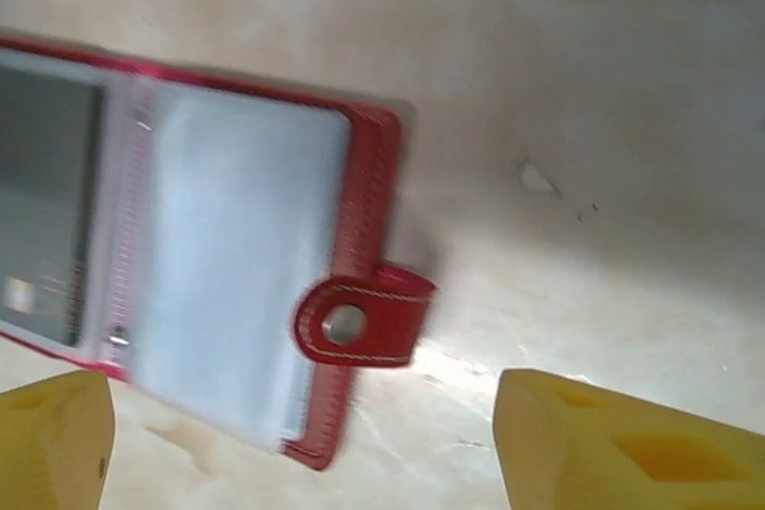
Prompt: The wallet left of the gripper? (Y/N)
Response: Y

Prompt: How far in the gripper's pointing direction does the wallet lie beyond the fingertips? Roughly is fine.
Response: 0.09 m in the pointing direction.

